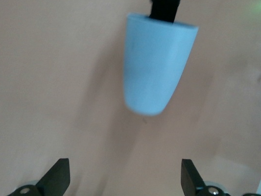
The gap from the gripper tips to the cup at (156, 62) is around 10.8cm.
